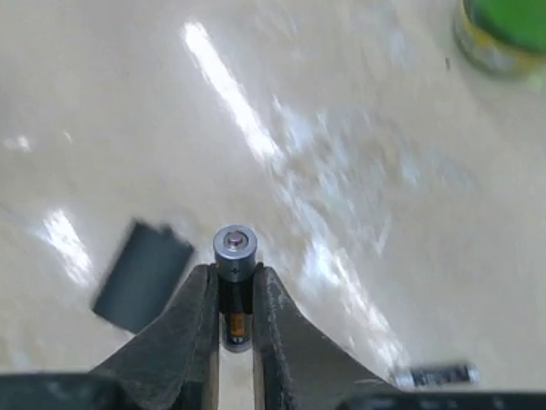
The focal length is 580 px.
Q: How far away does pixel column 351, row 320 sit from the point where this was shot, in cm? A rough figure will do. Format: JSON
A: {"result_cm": 31}
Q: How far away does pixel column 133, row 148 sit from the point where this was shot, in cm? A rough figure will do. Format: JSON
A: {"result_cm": 33}
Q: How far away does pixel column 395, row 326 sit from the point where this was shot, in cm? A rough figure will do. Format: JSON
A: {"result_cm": 31}
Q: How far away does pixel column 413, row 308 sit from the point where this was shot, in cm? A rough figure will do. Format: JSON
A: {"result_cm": 31}
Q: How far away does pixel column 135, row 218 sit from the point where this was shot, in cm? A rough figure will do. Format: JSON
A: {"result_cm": 32}
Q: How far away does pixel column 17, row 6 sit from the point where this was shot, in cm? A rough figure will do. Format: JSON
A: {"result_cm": 34}
